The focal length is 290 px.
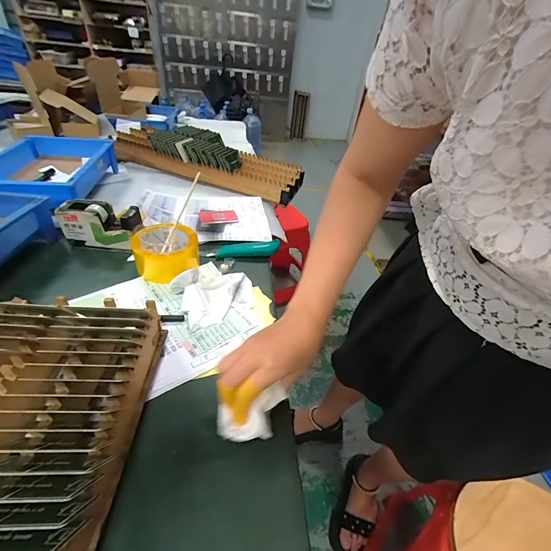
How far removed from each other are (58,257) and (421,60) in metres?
0.613

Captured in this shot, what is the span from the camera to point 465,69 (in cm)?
19.2

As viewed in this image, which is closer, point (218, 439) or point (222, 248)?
point (218, 439)

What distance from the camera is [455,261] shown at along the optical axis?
390 millimetres

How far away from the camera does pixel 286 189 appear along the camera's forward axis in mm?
778

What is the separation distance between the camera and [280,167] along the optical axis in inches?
33.89

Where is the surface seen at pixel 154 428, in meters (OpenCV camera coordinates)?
(-0.134, 0.170, 0.328)

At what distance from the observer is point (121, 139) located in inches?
32.25

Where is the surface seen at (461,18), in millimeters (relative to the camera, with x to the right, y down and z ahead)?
(110, -152, 175)

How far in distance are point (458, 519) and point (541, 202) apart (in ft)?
1.984

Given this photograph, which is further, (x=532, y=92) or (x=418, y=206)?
(x=418, y=206)

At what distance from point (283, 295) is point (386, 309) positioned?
78.7cm

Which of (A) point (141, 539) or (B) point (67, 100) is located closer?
(A) point (141, 539)

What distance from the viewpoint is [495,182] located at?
0.214m

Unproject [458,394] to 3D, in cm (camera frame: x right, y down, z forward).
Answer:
(28.8, 18.7, 46.4)

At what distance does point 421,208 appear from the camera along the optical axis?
480mm

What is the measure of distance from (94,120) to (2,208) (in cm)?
62.3

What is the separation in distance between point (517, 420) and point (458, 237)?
27.7 cm

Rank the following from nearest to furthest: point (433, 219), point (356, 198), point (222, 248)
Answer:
point (356, 198), point (433, 219), point (222, 248)

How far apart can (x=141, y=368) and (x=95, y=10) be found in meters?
2.451

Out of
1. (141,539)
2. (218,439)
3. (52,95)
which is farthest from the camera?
(52,95)

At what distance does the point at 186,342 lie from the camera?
42.0cm

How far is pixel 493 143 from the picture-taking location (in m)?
0.198
